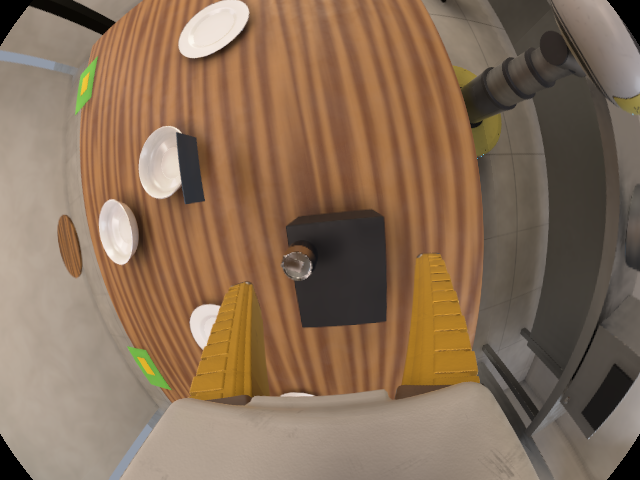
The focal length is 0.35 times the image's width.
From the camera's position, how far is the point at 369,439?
3.0cm

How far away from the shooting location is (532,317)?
1.194 meters

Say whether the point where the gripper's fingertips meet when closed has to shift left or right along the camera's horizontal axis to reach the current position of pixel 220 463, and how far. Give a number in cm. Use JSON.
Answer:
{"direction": "left", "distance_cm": 3.1}

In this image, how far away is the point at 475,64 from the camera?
85.0 centimetres

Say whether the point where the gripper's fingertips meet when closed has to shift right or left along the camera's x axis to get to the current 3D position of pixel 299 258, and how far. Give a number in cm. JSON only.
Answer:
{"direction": "left", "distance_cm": 3.4}

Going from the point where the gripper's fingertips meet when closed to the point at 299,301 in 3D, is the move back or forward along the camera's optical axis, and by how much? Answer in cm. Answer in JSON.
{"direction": "forward", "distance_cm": 15.4}

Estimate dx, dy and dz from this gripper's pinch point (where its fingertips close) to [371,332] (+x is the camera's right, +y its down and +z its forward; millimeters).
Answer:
(96, 158, 270)

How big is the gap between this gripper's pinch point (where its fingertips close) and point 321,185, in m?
0.246

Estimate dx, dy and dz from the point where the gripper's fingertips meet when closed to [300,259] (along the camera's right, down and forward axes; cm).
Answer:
(-3.3, -1.3, 8.3)

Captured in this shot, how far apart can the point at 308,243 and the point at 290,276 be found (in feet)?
0.157

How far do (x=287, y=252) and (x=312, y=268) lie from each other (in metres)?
0.034

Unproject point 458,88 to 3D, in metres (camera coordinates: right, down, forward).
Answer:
(0.267, -0.292, 0.308)

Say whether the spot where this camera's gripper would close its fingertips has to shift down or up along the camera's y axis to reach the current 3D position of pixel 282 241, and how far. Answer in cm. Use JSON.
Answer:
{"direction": "up", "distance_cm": 3.2}

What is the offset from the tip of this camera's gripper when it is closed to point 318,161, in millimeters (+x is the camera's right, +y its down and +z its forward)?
(-14, -167, 202)

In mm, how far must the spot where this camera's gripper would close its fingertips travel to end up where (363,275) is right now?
146

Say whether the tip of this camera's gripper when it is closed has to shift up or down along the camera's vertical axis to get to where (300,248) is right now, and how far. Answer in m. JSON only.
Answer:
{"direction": "up", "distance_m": 0.025}

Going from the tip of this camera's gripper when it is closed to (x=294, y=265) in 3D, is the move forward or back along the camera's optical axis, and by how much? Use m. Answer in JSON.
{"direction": "forward", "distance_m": 0.084}

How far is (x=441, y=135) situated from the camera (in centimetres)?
33.6

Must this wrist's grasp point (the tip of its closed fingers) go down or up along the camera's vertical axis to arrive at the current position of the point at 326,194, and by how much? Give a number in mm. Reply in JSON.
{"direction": "up", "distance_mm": 112}

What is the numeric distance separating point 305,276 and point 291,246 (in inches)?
1.54
